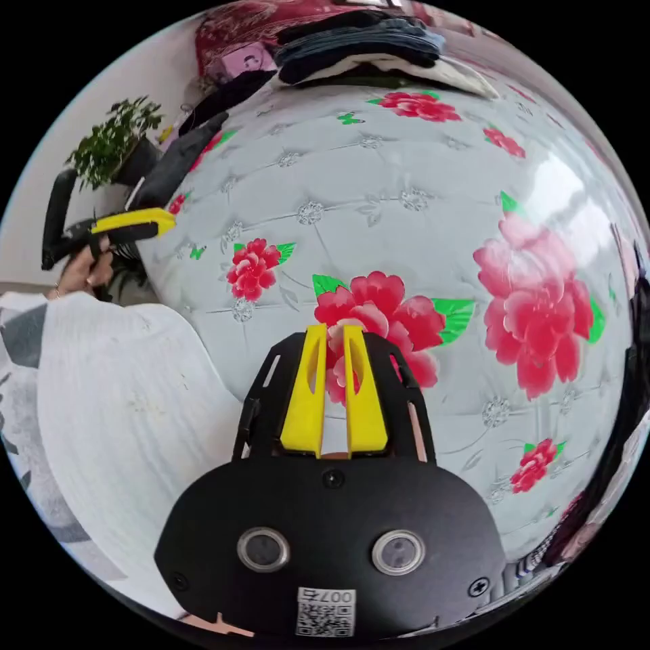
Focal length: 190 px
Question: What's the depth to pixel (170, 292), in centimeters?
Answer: Approximately 19.6 centimeters.

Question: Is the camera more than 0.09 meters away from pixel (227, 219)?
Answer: Yep.

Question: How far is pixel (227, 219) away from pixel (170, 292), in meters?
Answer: Approximately 0.119 meters.

